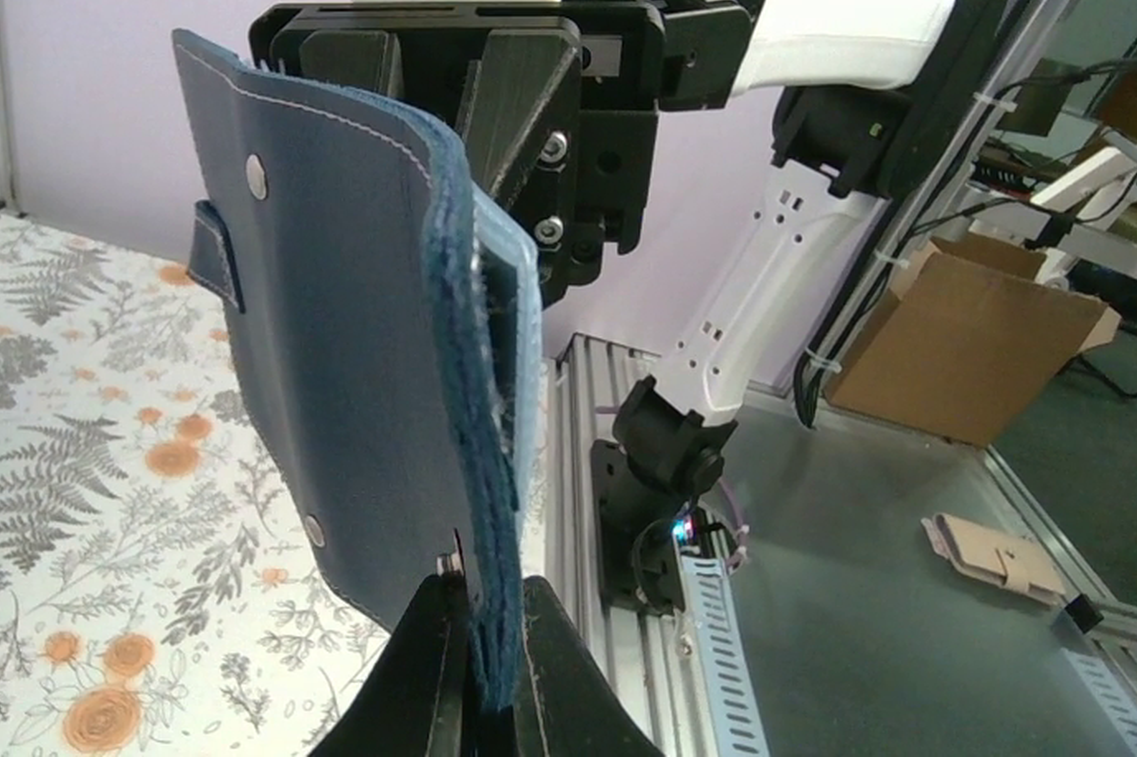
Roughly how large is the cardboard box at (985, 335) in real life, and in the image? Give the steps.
Actual size ~ 24.9 cm
Endpoints: (928, 432), (1034, 253)
Size in pixels = sqrt((1034 - 928)**2 + (432 - 253)**2) = 208 px
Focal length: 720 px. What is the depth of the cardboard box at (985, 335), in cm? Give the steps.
Distance from the camera = focal length * actual size / size in pixels = 720 * 24.9 / 208 = 86.2 cm
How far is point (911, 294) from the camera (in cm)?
81.6
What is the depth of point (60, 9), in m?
0.751
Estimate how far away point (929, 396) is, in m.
0.893
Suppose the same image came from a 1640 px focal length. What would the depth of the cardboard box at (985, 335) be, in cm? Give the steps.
Distance from the camera = focal length * actual size / size in pixels = 1640 * 24.9 / 208 = 196.3 cm
